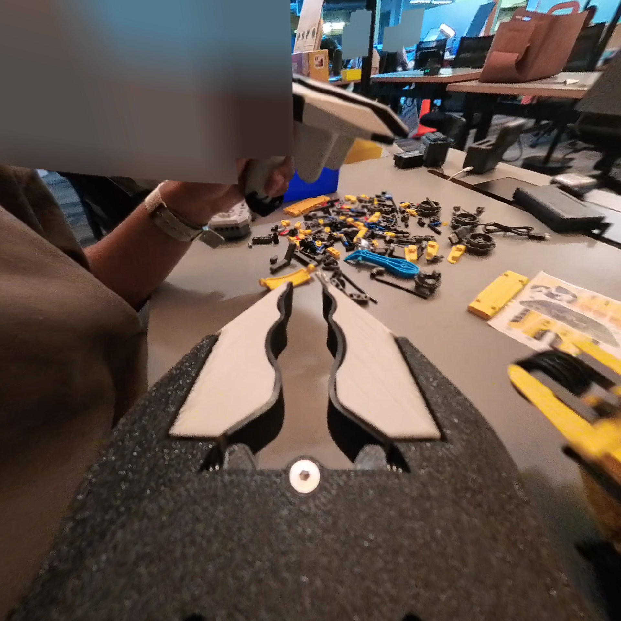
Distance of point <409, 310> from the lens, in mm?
About 284 mm.

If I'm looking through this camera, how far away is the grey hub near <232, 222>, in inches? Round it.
About 16 in.

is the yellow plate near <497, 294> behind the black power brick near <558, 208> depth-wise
No.

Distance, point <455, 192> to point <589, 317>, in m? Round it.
About 0.34 m.

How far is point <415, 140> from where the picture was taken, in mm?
About 3655 mm.

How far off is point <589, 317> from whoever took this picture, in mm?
About 259 mm.

